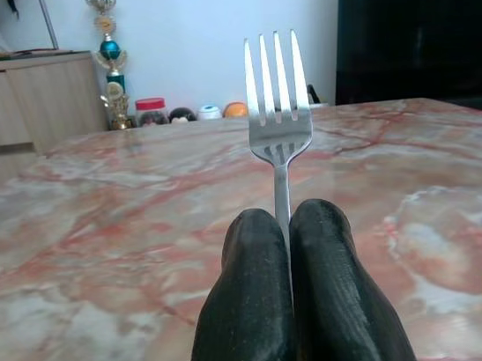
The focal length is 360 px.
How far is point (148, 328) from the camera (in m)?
0.242
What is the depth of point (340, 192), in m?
0.417
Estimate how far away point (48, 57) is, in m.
0.921
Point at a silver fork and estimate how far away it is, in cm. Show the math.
Position in the image: (281, 135)
Edge pixels: (250, 146), (309, 142)
Size in pixels = sqrt((309 - 250)^2 + (146 - 142)^2) = 59 px
Physical size: about 2.2 cm
Depth = focal length * physical size / size in pixels = 360 * 2.2 / 59 = 13.4 cm
